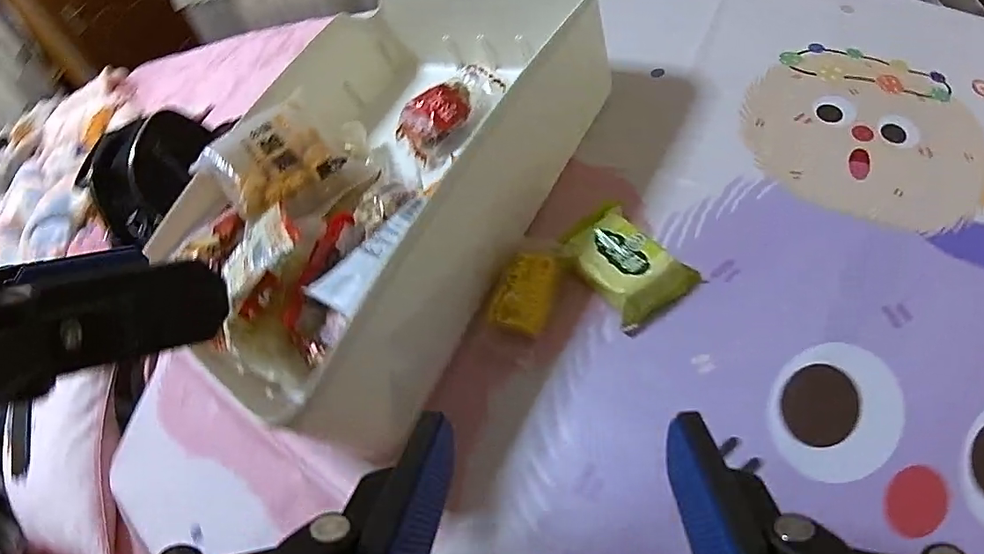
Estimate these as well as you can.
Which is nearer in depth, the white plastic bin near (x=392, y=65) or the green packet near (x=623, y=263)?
green packet

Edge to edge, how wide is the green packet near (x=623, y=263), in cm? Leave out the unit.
4.0

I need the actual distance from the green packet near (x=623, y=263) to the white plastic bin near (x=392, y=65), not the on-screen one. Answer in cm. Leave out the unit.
32.6

